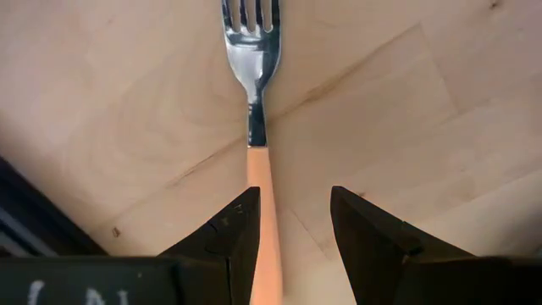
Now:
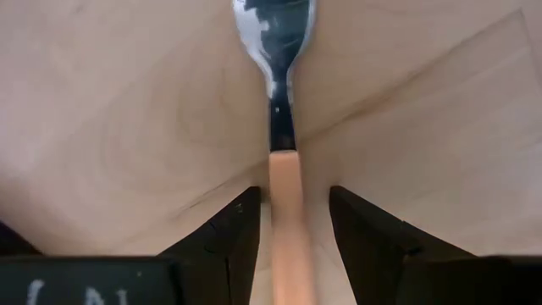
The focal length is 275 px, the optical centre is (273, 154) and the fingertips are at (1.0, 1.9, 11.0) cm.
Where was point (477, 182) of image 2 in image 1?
[406, 153]
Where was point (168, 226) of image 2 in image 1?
[167, 193]
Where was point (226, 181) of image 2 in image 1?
[214, 154]
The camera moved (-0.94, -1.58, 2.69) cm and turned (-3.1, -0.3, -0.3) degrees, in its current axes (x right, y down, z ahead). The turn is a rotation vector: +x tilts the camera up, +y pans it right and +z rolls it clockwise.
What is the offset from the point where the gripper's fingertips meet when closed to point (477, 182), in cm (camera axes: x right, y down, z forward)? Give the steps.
Match in image 1: (406, 153)
Lens distortion: small
Without the rotation = (406, 153) rotated by (3.1, 0.3, 0.3) degrees = (408, 139)
Disparity in x = 408 - 477 = -69 px
Pixels from centre = 408 - 273 = 135 px
Depth = (focal length × move right - pixels from centre × move ahead) / disparity = (275 × (-0.94) - 135 × 2.69) / (-69) = (-258.5 - 363.15) / (-69) = -621.65 / (-69) = 9.0 cm
Right of the camera = (x - centre x) × depth / focal length = (477 - 273) × 9.0 / 275 = 6.7 cm
Down from the camera = (y - centre y) × depth / focal length = (182 - 154) × 9.0 / 275 = 0.9 cm
Offset = (right, down, depth) - fingertips = (6.7, 0.9, 9.0) - (1.0, 1.9, 11.0) = (5.7, -1.0, -2.0) cm
Between the fingers? no
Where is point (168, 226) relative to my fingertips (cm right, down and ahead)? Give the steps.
Match in image 1: (167, 193)
Lens distortion: small
Without the rotation = (167, 193) rotated by (3.1, 0.3, 0.3) degrees = (169, 177)
Disparity in y = 177 - 226 = -49 px
Pixels from centre = 177 - 154 = 23 px
Depth = (focal length × move down - pixels from centre × move ahead) / disparity = (275 × (-1.58) - 23 × 2.69) / (-49) = (-434.5 - 61.87) / (-49) = -496.37 / (-49) = 10.1 cm
Right of the camera = (x - centre x) × depth / focal length = (168 - 273) × 10.1 / 275 = -3.9 cm
Down from the camera = (y - centre y) × depth / focal length = (226 - 154) × 10.1 / 275 = 2.6 cm
Offset = (right, down, depth) - fingertips = (-3.9, 2.6, 10.1) - (1.0, 1.9, 11.0) = (-4.9, 0.7, -0.9) cm
Between the fingers? maybe
